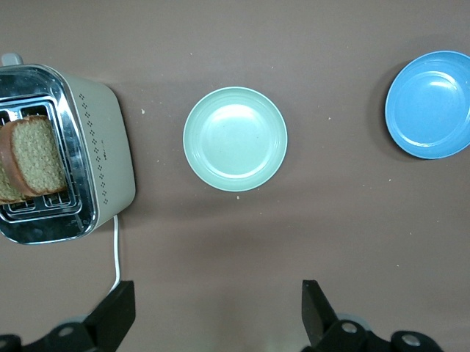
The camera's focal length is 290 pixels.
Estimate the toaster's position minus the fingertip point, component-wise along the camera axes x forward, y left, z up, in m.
[0.239, 0.213, 0.166]

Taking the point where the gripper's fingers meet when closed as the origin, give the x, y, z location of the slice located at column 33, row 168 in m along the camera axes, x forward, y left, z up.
[0.205, 0.257, 0.076]

